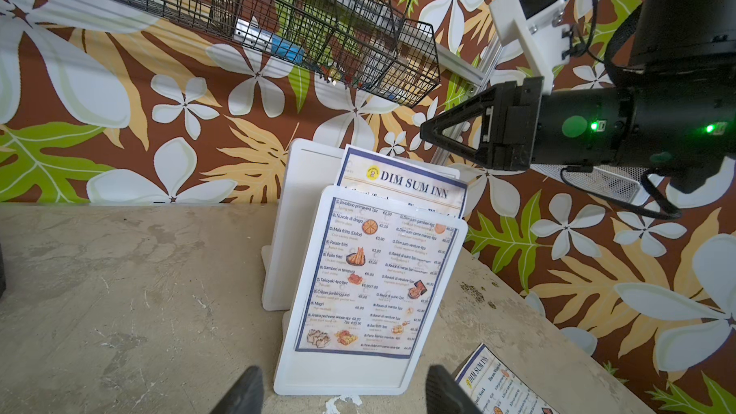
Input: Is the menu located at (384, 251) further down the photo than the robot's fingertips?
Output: nope
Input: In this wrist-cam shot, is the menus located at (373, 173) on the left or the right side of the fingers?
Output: right
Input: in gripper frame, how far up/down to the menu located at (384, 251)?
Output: down by 0.058 m
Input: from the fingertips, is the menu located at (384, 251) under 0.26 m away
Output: yep
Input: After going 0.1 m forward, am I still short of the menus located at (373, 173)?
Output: yep
